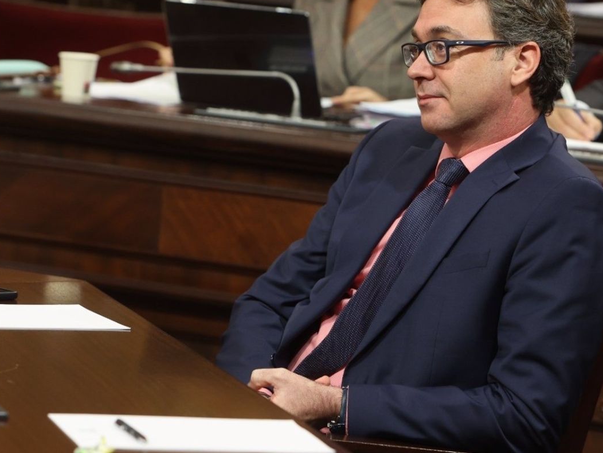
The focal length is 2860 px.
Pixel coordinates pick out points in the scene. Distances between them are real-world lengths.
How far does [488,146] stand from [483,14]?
212mm

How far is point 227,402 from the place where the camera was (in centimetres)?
317

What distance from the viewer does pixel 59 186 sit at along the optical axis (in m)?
6.35

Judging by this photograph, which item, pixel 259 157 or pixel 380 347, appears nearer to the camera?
pixel 380 347

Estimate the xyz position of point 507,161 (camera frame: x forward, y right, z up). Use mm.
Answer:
(4135, 298, 95)

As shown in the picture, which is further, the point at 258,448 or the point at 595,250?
the point at 595,250

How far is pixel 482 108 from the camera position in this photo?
4202mm

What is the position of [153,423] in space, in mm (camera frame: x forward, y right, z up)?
(2939, -152, -202)

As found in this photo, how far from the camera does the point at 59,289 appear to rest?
4.18 metres

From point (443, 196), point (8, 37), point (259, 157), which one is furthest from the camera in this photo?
point (8, 37)

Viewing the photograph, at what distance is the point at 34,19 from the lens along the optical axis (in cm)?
882

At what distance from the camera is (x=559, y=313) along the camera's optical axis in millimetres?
3833

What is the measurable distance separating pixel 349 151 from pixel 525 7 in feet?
5.03

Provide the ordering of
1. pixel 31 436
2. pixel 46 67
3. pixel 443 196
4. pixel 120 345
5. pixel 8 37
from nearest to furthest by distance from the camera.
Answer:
pixel 31 436 → pixel 120 345 → pixel 443 196 → pixel 46 67 → pixel 8 37

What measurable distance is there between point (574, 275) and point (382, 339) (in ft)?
1.23

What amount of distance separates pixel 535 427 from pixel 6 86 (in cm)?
301

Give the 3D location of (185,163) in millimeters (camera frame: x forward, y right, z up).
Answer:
(6142, -250, 134)

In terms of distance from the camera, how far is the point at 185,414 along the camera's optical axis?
9.99 ft

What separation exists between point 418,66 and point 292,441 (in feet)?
4.49

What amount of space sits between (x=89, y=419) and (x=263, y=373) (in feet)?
3.78

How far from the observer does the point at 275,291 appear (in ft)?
15.3

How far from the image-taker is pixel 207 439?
287 cm

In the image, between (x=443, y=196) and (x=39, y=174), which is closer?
(x=443, y=196)
